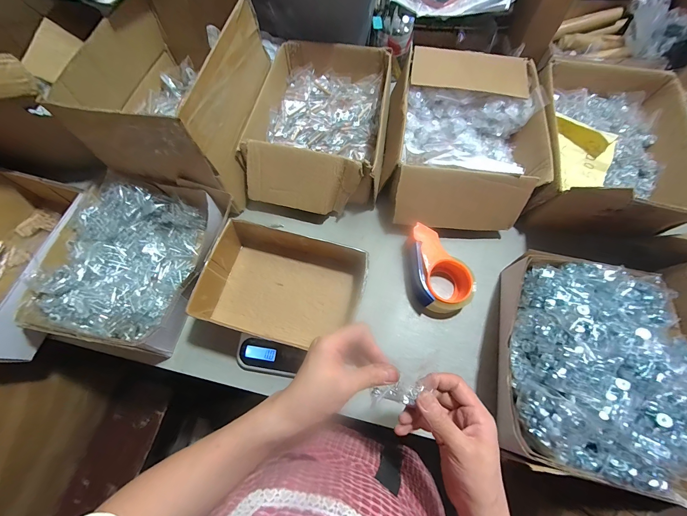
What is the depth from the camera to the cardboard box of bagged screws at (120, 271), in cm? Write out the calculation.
Edge pixels: (160, 185), (110, 353)
True size across the line of sight ≈ 31.5 cm
Apparent size = √((160 − 110)² + (353 − 185)²) = 175 px
Focal length ≈ 290 px
Distance = focal length × true size / apparent size = 290 × 31.5 / 175 = 52.2 cm
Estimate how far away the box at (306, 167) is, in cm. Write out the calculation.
Edge pixels: (315, 42), (316, 214)
True size across the line of sight ≈ 36.4 cm
Apparent size = √((316 − 315)² + (214 − 42)²) = 172 px
Distance = focal length × true size / apparent size = 290 × 36.4 / 172 = 61.4 cm
